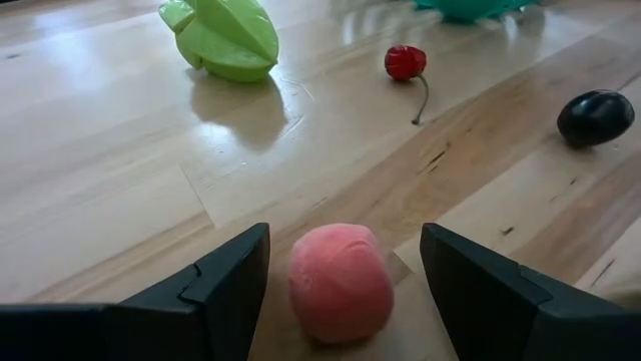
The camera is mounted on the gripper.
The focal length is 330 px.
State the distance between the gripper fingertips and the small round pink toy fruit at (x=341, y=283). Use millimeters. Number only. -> 31
